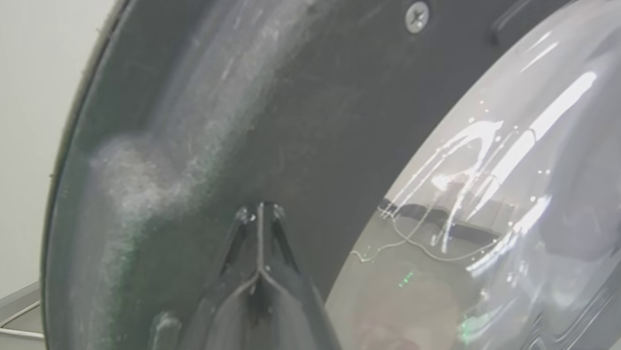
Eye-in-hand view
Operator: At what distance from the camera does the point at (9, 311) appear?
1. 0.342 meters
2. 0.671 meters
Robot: 2
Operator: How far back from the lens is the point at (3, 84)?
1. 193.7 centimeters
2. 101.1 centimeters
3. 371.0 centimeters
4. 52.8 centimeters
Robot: 4
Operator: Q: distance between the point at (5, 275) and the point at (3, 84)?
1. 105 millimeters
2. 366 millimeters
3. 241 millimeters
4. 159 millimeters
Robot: 2
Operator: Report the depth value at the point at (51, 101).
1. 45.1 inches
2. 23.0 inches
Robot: 2
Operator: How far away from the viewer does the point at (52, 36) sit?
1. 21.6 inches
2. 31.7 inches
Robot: 1
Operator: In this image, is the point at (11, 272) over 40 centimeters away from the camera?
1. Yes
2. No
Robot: 1
